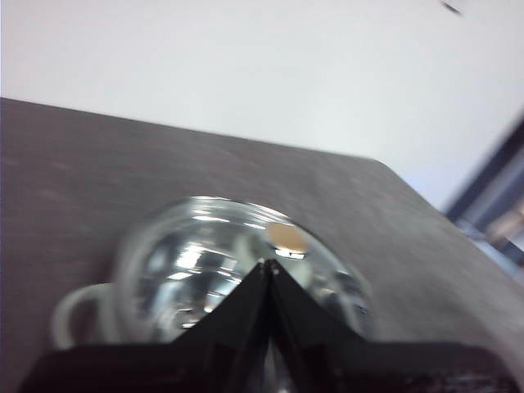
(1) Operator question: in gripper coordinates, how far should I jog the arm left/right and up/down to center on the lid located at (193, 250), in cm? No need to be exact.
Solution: 7 centimeters to the left, then 10 centimeters down
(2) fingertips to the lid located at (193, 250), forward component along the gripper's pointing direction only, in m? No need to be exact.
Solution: 0.20 meters
